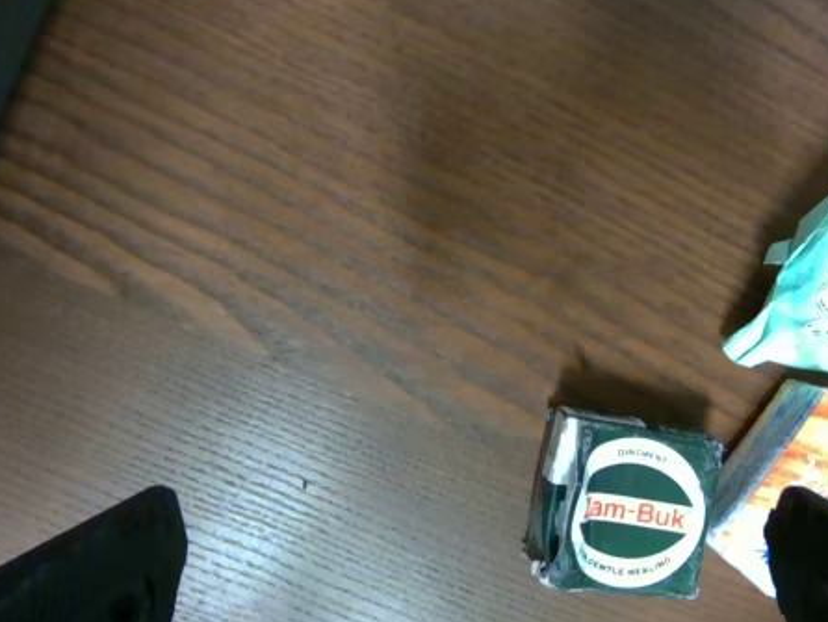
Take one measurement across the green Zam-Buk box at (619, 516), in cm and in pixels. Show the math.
True span ≈ 6.3 cm
Edges: (605, 592), (637, 420)
Span in pixels = √((637 − 605)² + (592 − 420)²) = 175 px
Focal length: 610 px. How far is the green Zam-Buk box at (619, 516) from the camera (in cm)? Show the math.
Distance = focal length × true span / span in pixels = 610 × 6.3 / 175 = 22.0 cm
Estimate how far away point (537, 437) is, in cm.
24.2
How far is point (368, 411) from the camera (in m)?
0.236
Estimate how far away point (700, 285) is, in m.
0.245
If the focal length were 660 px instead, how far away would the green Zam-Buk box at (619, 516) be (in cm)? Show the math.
Distance = focal length × true span / span in pixels = 660 × 6.3 / 175 = 23.8 cm
